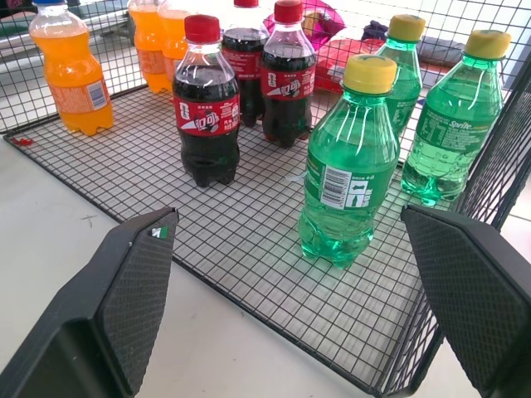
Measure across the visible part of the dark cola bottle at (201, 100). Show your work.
Actual size ≈ 6.0 cm
Edges: (174, 103), (239, 97)
Size in pixels = √((239 − 174)² + (103 − 97)²) = 65 px
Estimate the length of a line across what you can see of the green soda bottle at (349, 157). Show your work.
Actual size ≈ 6.0 cm
Edges: (308, 144), (393, 172)
Size in pixels = √((393 − 308)² + (172 − 144)²) = 89 px
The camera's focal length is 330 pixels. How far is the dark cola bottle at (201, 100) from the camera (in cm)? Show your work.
Distance from the camera = focal length × actual size ÷ size in pixels = 330 × 6.0 ÷ 65 = 30.5 cm
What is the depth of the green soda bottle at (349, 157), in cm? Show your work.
Distance from the camera = focal length × actual size ÷ size in pixels = 330 × 6.0 ÷ 89 = 22.2 cm
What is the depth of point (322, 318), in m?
0.243
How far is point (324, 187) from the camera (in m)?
0.226
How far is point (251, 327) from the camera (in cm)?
23.5
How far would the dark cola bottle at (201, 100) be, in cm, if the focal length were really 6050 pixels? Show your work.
Distance from the camera = focal length × actual size ÷ size in pixels = 6050 × 6.0 ÷ 65 = 558.5 cm
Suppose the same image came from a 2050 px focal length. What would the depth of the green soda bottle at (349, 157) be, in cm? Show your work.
Distance from the camera = focal length × actual size ÷ size in pixels = 2050 × 6.0 ÷ 89 = 138.2 cm
